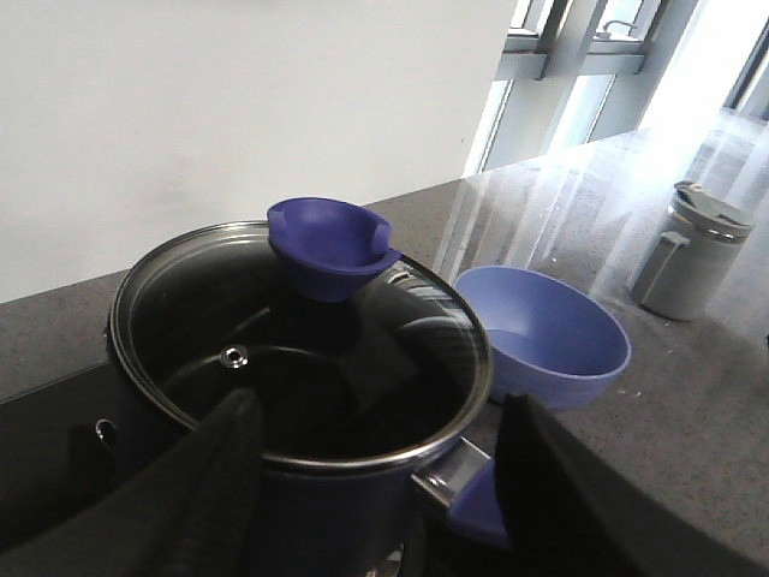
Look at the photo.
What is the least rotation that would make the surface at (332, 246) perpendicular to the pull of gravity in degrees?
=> 14 deg
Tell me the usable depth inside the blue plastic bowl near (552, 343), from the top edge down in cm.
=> 6 cm
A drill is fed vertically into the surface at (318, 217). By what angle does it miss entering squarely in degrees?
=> 33 deg
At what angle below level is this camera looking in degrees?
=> 33 deg
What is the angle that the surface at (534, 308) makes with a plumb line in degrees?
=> 20 deg
